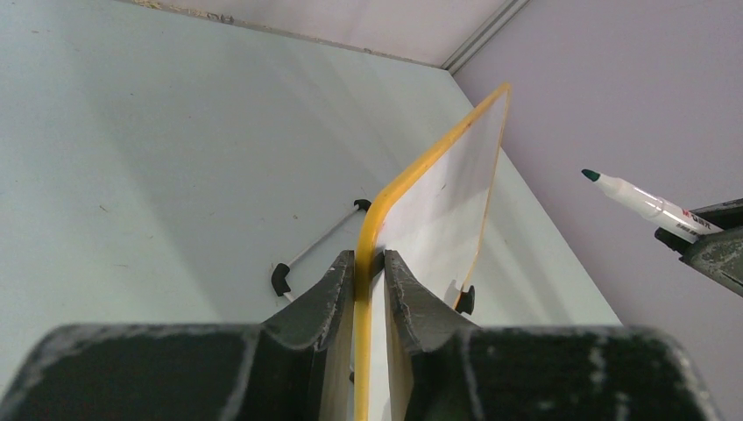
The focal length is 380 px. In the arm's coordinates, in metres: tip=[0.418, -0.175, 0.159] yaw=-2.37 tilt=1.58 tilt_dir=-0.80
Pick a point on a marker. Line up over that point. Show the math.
Marker: pixel (659, 210)
Going straight down, the gripper lands at: (231, 365)
Gap right in the image ≈ 0.083 m
Gap up in the image ≈ 0.012 m
Image right, in the arm's axes = (cos(yaw), sin(yaw)) = (cos(-2.37), sin(-2.37)) = (-0.717, -0.697)
Image up, in the arm's axes = (-sin(yaw), cos(yaw)) = (0.697, -0.717)
Move = gap right × image right + gap up × image up = 0.083 × (-0.717, -0.697) + 0.012 × (0.697, -0.717) = (-0.051, -0.066) m
Goal = tip + move = (0.418, -0.175) + (-0.051, -0.066) = (0.367, -0.241) m
Distance to move = √((-0.051)² + (-0.066)²) = 0.083 m
Lined up before the move (within 0.02 m)? 0.083 ≥ 0.02, so no
